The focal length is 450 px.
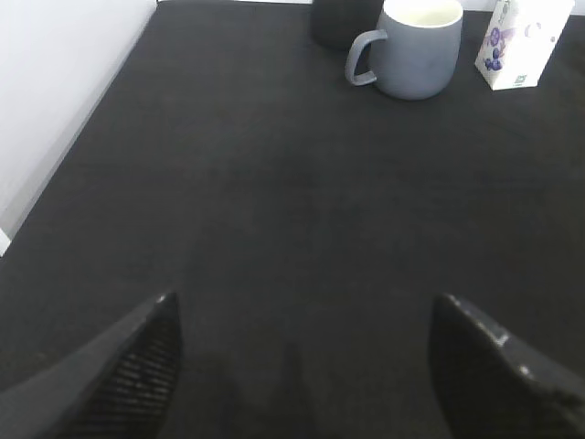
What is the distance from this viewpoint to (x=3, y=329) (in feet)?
0.997

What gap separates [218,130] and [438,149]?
0.211 metres

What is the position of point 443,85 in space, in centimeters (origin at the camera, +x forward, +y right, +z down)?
(47.1, 15.7, -12.4)

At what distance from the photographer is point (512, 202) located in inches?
14.79

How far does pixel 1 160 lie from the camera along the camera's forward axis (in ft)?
1.306

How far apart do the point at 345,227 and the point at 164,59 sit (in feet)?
1.042

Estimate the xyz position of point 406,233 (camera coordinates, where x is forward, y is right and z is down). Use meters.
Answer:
(0.355, 0.090, 0.023)

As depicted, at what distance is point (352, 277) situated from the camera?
0.329 metres

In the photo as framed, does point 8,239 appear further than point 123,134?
No

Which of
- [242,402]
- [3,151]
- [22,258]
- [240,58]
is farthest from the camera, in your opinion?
[240,58]

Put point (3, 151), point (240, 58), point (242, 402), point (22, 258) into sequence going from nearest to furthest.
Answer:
point (242, 402)
point (22, 258)
point (3, 151)
point (240, 58)

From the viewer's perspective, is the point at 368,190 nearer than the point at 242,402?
No

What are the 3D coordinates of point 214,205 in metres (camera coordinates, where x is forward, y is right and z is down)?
(0.377, -0.066, 0.001)

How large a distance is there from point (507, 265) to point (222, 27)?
1.459 ft

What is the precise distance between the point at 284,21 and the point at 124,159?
302mm

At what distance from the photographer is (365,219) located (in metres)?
0.365

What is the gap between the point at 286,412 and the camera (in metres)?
0.268

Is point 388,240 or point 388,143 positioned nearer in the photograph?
point 388,240

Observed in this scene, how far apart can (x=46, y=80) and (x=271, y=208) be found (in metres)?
0.266

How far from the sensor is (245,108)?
0.465 meters

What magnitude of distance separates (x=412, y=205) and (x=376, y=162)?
5.7 cm

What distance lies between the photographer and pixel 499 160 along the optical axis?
16.15 inches

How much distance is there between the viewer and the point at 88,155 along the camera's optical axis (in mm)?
419
